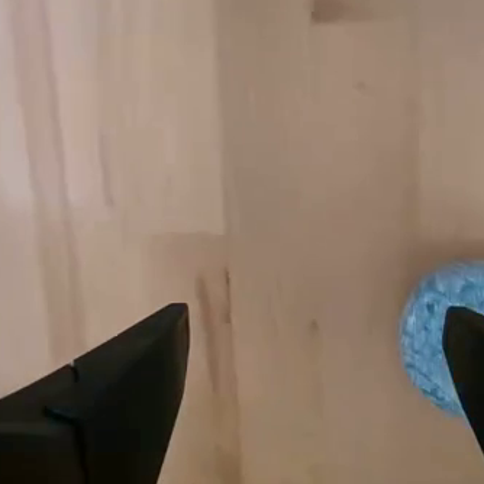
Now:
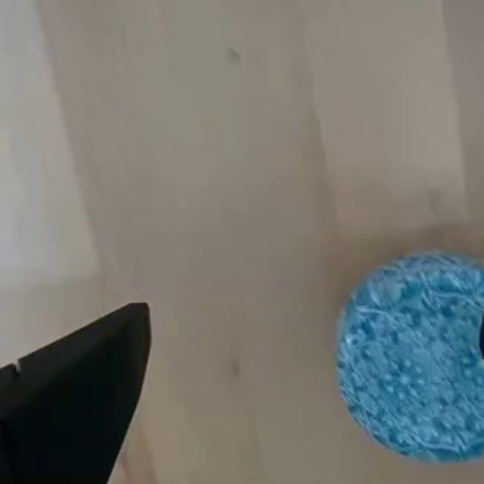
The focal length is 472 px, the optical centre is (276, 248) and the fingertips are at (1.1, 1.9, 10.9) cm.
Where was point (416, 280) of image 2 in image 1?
[474, 280]
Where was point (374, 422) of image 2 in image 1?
[423, 378]
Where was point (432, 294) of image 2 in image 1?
out of view
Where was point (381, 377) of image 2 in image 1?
[435, 346]
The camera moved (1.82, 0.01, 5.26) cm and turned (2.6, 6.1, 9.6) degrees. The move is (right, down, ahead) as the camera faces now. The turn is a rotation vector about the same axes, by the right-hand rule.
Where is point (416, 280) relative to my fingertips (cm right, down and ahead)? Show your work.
Match in image 1: (474, 280)
Lens distortion: small
Without the rotation = (474, 280) rotated by (-2.6, -6.1, -9.6) degrees = (422, 272)
Shift in y = 272 - 280 = -8 px, too small to triangulate
Depth by eye ≈ 13.2 cm
Right of the camera = (x - centre x) · depth / focal length = (416 - 276) · 13.2 / 472 = 3.9 cm
Down from the camera = (y - centre y) · depth / focal length = (280 - 248) · 13.2 / 472 = 0.9 cm
From the fingertips = (right, down, depth) - fingertips = (3.9, 0.9, 13.2) - (1.1, 1.9, 10.9) = (2.8, -1.0, 2.3) cm
Would the fingertips close on that exact spot? no
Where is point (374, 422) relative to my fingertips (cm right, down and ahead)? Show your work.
Match in image 1: (423, 378)
Lens distortion: small
Without the rotation = (423, 378) rotated by (-2.6, -6.1, -9.6) degrees = (392, 375)
Shift in y = 375 - 422 = -47 px
Pixels from centre = 375 - 248 = 127 px
Depth = (focal length · move down - pixels from centre · move ahead) / shift = (472 · 0.01 - 127 · 5.26) / (-47) = (4.72 - 668.02) / (-47) = -663.3 / (-47) = 14.1 cm
Right of the camera = (x - centre x) · depth / focal length = (374 - 276) · 14.1 / 472 = 2.9 cm
Down from the camera = (y - centre y) · depth / focal length = (422 - 248) · 14.1 / 472 = 5.2 cm
From the fingertips = (right, down, depth) - fingertips = (2.9, 5.2, 14.1) - (1.1, 1.9, 10.9) = (1.8, 3.3, 3.2) cm
Would the fingertips close on that exact spot? no
